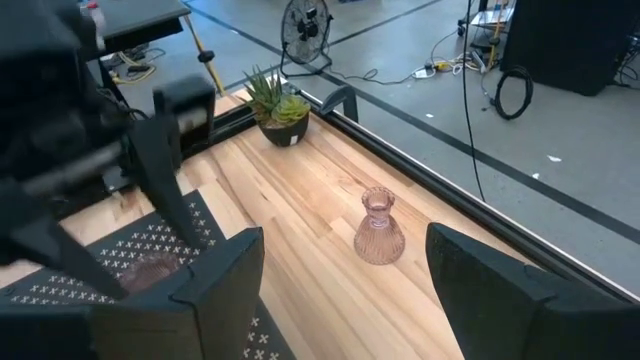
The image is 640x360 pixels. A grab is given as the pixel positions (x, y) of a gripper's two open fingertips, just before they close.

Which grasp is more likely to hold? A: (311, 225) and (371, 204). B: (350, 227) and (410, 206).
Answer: B

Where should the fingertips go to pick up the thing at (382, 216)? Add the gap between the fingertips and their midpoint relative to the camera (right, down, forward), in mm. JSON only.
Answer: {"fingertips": [[352, 223], [403, 201]], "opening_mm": 73, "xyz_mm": [77, 39, 409]}

